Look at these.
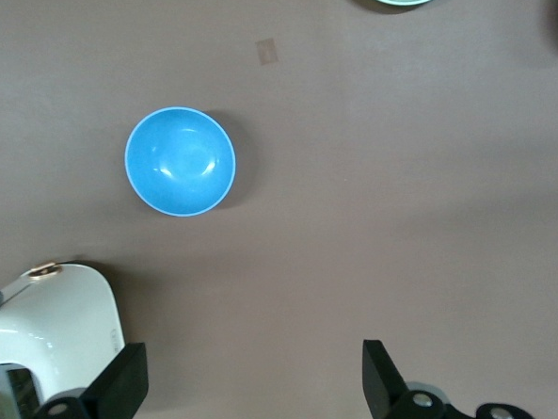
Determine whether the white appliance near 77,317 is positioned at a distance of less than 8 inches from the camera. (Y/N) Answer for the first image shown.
N.
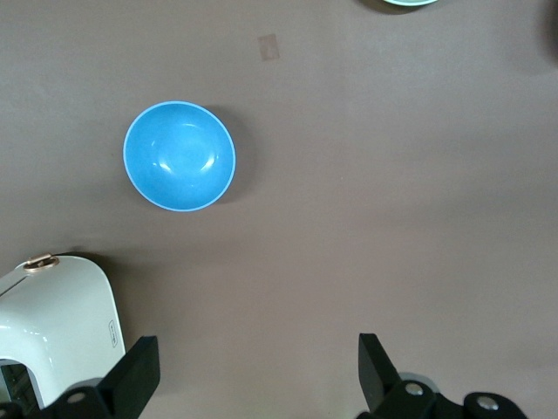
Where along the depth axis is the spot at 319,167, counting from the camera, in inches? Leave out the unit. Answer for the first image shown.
20.2
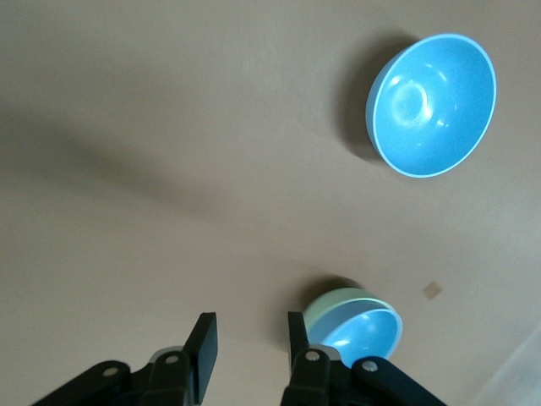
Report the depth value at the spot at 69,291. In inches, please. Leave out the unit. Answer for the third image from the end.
17.8
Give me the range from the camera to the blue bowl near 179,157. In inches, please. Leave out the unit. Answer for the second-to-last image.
17.9
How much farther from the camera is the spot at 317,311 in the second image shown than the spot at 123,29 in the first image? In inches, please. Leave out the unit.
3.5
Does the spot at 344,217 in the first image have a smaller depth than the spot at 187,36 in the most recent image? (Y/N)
N.
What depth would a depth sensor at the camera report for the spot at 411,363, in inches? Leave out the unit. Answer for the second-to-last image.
23.4
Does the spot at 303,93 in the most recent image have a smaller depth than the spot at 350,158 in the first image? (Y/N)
Y.
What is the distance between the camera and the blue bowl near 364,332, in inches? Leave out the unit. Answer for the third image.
17.5
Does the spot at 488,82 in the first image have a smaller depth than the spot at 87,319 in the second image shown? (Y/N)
N.
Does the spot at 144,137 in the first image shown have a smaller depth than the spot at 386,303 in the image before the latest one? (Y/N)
Y.
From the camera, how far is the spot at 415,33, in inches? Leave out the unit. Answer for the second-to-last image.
17.5
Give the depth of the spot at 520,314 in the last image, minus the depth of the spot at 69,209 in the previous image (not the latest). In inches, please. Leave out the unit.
3.5
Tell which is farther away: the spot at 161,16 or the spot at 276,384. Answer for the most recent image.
spot at 276,384
